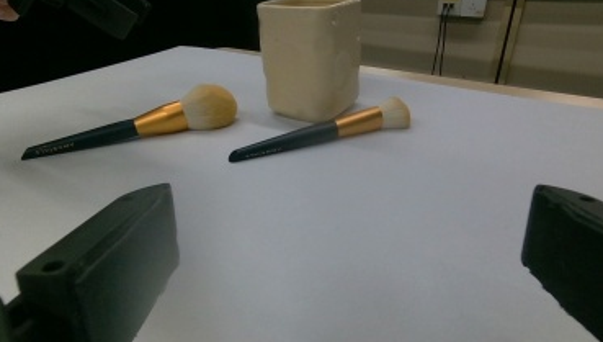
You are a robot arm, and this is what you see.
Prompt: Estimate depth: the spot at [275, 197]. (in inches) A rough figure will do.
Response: about 10in

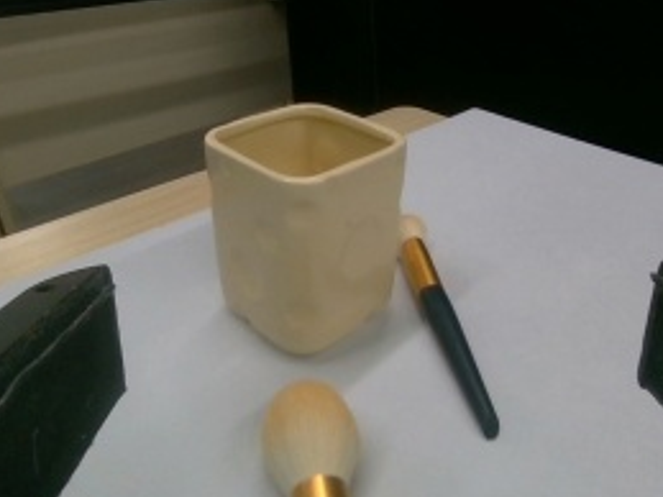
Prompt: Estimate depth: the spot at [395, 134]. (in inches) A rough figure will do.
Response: about 11in

